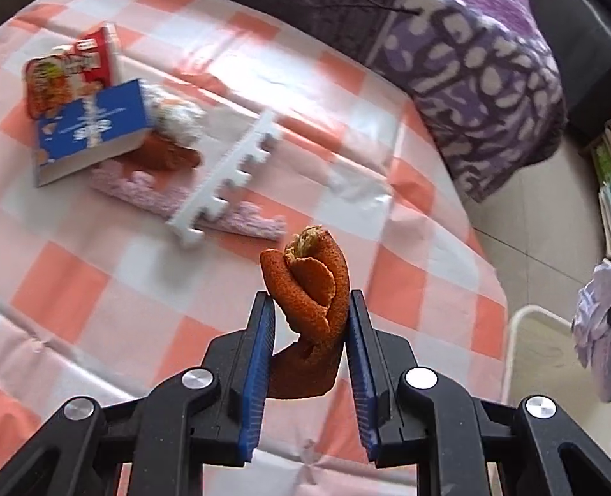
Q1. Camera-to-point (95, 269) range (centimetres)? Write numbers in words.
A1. Twenty-four centimetres.

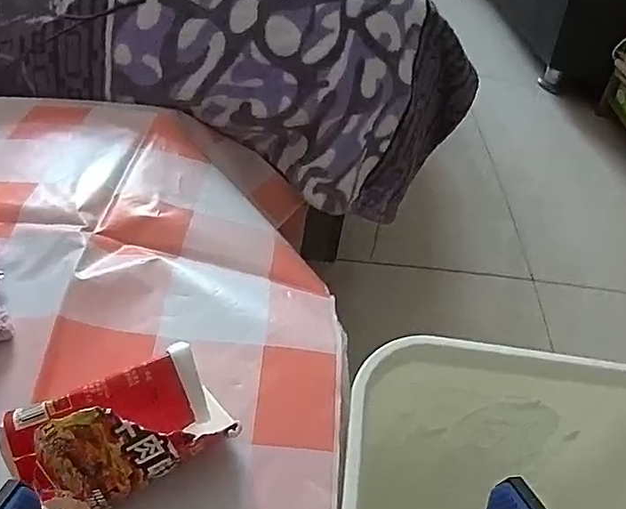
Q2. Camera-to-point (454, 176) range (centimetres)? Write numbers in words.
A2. Eighty-four centimetres.

